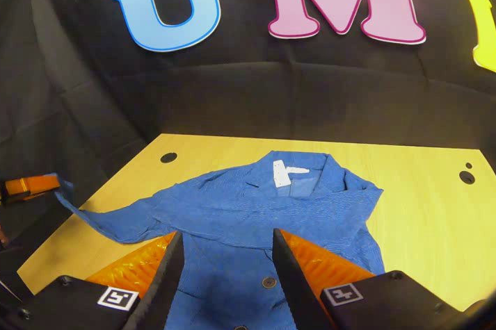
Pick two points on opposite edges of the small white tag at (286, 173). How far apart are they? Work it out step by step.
Actual size ≈ 8.3 cm
Edge pixels: (273, 174), (308, 172)
Size in the image = sqrt((308 - 273)^2 + (174 - 172)^2) = 35 px
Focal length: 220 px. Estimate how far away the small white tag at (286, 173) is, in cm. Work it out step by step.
Distance from the camera = focal length * actual size / size in the image = 220 * 8.3 / 35 = 52.2 cm
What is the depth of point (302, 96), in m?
0.527
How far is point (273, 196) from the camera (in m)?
0.447
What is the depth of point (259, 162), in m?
0.559
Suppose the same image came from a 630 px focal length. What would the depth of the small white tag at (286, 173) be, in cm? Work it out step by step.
Distance from the camera = focal length * actual size / size in the image = 630 * 8.3 / 35 = 149.4 cm
